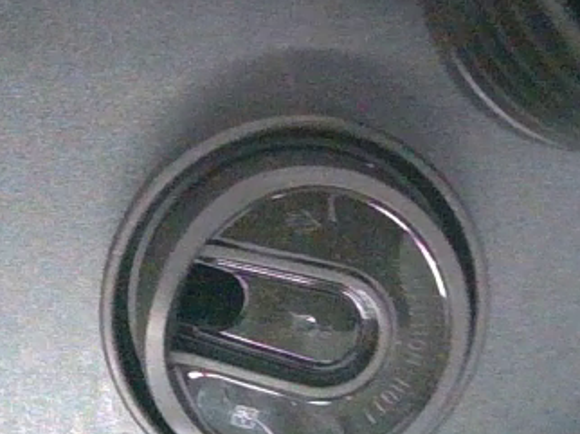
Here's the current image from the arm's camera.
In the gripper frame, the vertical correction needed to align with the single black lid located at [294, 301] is 1 in down.
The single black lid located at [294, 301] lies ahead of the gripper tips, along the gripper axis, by 2 in.
